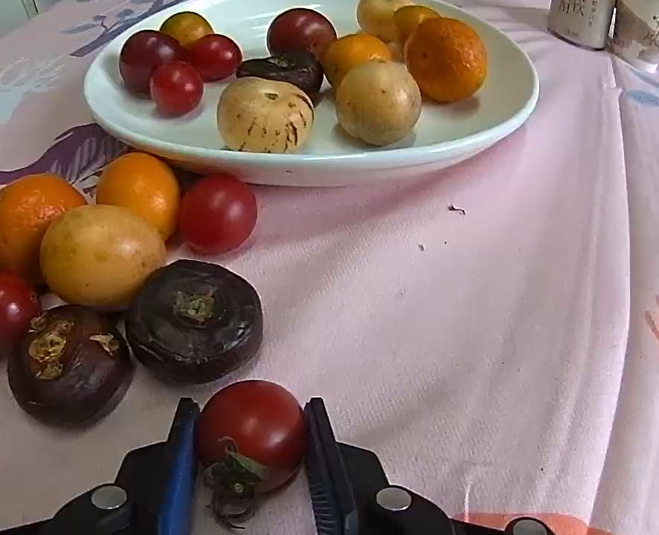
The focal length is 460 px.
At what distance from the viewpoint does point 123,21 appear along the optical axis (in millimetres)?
384

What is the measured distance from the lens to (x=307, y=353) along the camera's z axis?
0.474 feet

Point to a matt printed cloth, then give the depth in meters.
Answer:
(511, 311), 0.155 meters

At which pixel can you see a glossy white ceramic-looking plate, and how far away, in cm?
(511,118), 18.1 cm

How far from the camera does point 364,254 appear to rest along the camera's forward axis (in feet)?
0.568

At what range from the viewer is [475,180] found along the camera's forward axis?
0.670ft

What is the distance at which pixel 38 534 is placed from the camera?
6.1 cm

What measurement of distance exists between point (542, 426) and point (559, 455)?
1.1 centimetres

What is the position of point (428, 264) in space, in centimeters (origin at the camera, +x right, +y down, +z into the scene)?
(3.8, -0.1, 17.0)

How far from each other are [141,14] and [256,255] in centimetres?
37.9

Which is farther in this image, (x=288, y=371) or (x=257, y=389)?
(x=288, y=371)

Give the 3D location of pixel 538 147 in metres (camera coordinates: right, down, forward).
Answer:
(0.116, -0.066, 0.228)

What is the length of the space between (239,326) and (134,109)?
0.161 meters

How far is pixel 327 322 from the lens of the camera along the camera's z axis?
6.03 inches

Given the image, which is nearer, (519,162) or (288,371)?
(288,371)

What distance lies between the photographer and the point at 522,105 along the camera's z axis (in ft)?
0.638

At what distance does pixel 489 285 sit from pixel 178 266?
11.1cm

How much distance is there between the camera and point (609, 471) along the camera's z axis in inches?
4.50

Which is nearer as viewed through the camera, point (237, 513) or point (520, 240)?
point (237, 513)
